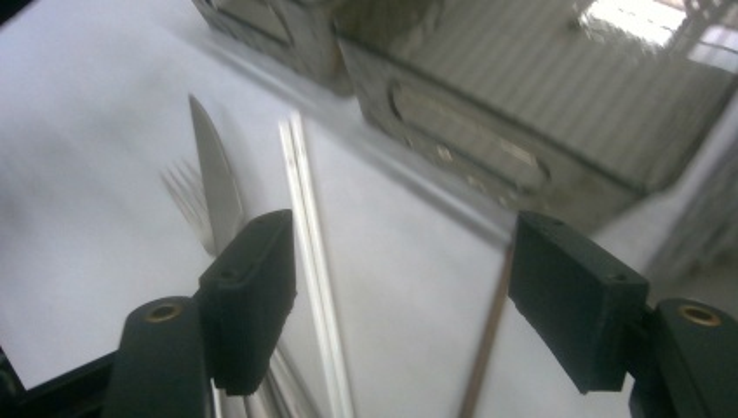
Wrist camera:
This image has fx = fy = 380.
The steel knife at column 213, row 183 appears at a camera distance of 22.7 centimetres.
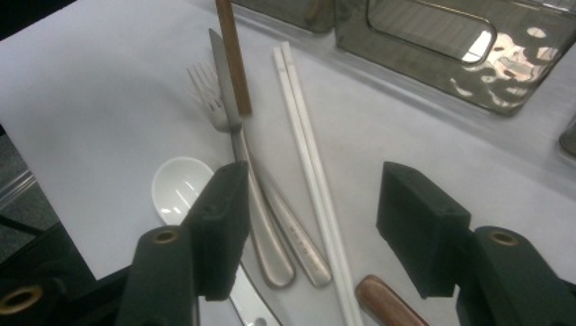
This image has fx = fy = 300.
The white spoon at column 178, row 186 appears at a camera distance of 19.3 centimetres.
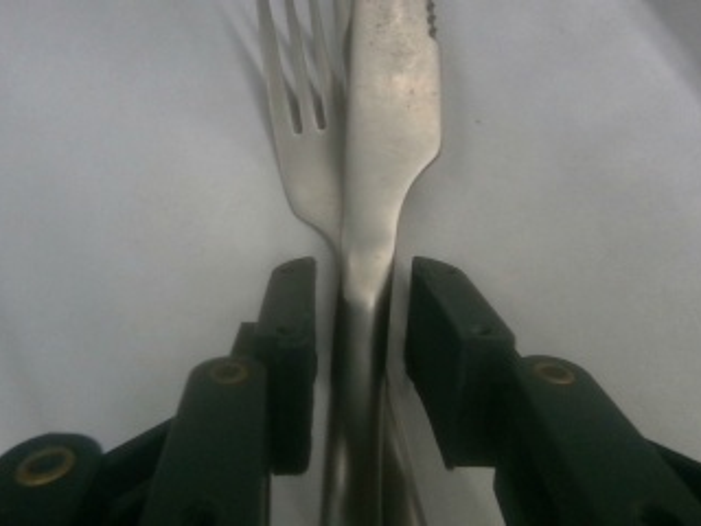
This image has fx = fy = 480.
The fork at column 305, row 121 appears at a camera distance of 11.9 centimetres.
